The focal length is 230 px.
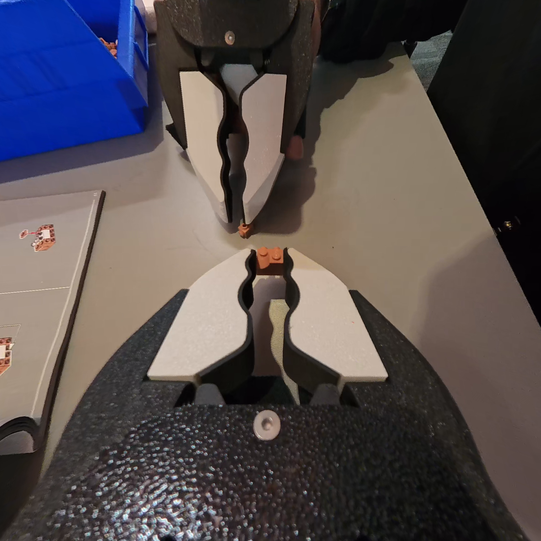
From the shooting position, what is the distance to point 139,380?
0.201ft

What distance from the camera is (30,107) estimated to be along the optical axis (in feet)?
0.64

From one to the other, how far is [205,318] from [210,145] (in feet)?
0.40

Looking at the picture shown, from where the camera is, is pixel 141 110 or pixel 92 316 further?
pixel 141 110

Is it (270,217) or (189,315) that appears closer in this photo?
(189,315)

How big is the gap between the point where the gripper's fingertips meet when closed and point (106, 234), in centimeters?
15.1

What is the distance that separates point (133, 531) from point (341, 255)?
0.548ft

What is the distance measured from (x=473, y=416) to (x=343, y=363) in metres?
0.13

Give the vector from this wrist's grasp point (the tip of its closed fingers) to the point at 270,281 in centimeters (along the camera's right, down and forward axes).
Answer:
(0.1, 1.9, 2.8)

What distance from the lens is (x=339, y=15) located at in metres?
0.22

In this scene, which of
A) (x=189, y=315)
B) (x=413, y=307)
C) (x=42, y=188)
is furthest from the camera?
(x=42, y=188)

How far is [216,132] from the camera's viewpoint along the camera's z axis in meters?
0.15

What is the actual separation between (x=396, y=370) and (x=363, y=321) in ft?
0.06

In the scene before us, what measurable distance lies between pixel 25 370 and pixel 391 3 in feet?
1.42

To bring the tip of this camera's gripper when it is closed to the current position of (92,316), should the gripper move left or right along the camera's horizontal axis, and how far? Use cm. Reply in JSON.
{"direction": "left", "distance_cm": 13.0}

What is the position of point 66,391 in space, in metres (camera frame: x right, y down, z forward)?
(-0.134, 0.080, 0.149)

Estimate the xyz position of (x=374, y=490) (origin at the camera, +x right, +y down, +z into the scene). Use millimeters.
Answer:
(18, 39, 40)

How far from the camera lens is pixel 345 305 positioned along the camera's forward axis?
0.09 metres

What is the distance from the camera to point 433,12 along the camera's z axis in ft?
0.77

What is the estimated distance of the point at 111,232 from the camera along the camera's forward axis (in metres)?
0.20

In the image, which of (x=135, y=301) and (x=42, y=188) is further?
(x=42, y=188)

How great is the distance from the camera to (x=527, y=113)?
15.8 centimetres

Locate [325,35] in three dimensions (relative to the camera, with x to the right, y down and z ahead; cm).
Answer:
(5.7, -24.3, 23.4)

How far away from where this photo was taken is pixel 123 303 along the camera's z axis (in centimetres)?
17.0

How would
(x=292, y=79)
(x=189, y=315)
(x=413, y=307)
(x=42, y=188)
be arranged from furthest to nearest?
(x=42, y=188), (x=413, y=307), (x=292, y=79), (x=189, y=315)

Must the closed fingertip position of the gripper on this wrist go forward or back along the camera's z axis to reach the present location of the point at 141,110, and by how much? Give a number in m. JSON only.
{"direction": "forward", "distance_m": 0.094}

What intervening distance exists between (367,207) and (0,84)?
30.6 cm
